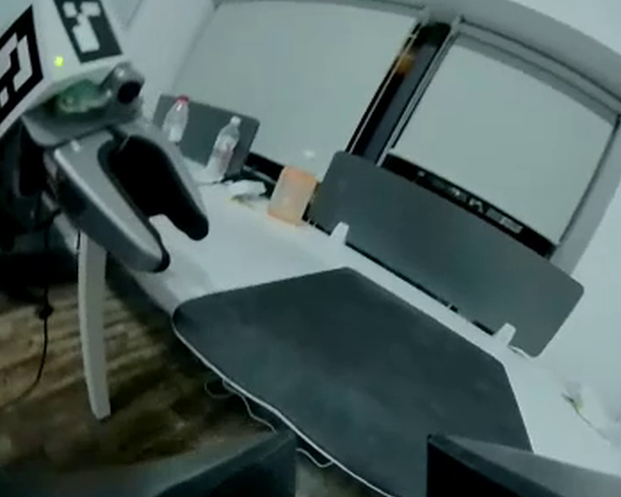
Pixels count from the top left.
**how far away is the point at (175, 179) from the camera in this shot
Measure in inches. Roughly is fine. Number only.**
9

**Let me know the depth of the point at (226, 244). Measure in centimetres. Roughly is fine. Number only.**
44

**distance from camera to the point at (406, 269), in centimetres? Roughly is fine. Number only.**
70

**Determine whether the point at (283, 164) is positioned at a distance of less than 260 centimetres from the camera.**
Yep.

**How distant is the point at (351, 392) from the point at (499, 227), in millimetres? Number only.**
923

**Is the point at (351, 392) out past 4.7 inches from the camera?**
Yep.

